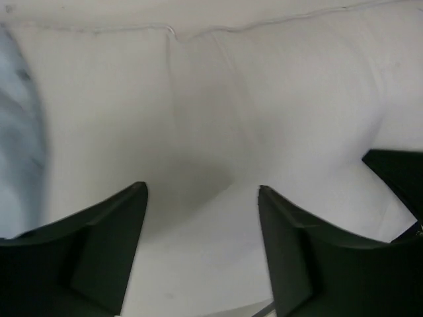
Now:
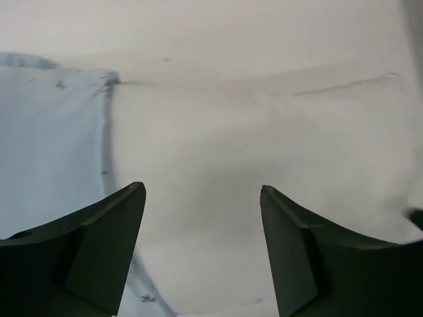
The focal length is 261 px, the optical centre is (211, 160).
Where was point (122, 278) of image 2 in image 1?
on the gripper
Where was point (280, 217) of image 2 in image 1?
on the gripper
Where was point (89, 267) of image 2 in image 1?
on the gripper
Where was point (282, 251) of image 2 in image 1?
on the gripper
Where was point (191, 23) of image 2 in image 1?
out of view
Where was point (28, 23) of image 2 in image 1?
out of view
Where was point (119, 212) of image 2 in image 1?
on the gripper
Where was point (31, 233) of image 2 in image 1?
on the gripper
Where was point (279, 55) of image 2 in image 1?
out of view
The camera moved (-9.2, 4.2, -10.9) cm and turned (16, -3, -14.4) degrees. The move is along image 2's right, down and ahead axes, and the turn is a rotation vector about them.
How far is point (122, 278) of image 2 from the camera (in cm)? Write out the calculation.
In image 1: it moves with the camera, so can't triangulate
Depth ≈ 11.7 cm
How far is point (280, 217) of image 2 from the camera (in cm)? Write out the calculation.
In image 1: it moves with the camera, so can't triangulate
Depth ≈ 10.7 cm
